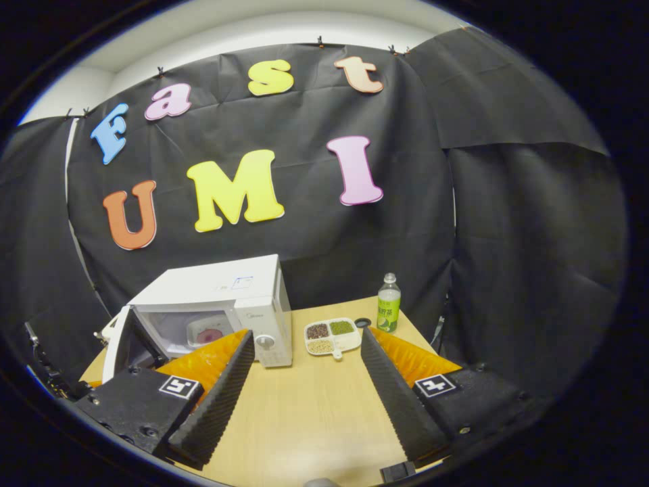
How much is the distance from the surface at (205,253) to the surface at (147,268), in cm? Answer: 32.5 centimeters.
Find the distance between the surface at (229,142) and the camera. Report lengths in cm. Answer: 71.4 centimeters.
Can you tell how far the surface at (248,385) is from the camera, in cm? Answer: 41.1 centimeters.
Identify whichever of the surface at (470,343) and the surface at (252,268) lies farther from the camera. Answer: The surface at (470,343).
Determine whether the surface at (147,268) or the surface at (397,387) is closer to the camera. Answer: The surface at (397,387).
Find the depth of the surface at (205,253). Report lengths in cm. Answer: 78.1 centimeters.
